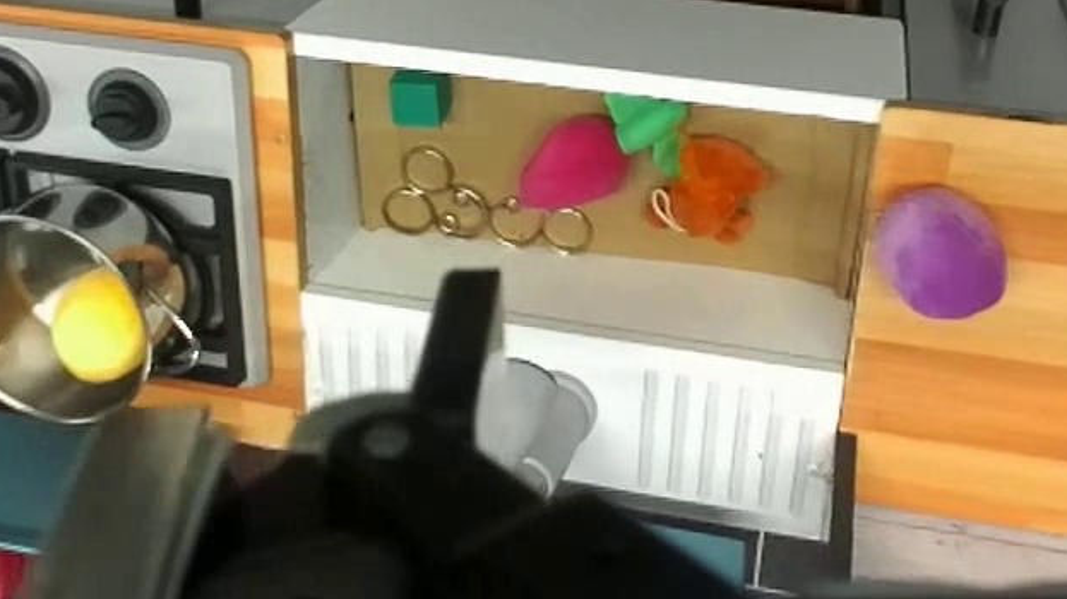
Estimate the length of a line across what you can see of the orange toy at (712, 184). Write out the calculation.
Real size ≈ 6.4 cm
Endpoints: (691, 235), (731, 140)
Size in the image = √((731 - 691)² + (235 - 140)²) = 103 px
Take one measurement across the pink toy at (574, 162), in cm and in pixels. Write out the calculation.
Real size ≈ 6.6 cm
Endpoints: (520, 185), (617, 146)
Size in the image = √((617 - 520)² + (185 - 146)²) = 105 px
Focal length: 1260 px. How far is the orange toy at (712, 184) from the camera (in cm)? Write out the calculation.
Distance = focal length × real size / size in the image = 1260 × 6.4 / 103 = 78.3 cm
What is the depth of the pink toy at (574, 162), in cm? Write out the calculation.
Distance = focal length × real size / size in the image = 1260 × 6.6 / 105 = 79.2 cm
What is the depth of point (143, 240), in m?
0.731
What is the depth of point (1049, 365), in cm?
67.8
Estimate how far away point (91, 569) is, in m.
0.097
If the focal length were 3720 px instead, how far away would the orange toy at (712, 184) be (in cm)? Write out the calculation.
Distance = focal length × real size / size in the image = 3720 × 6.4 / 103 = 231.1 cm
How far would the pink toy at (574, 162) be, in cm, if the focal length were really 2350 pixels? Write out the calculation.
Distance = focal length × real size / size in the image = 2350 × 6.6 / 105 = 147.7 cm
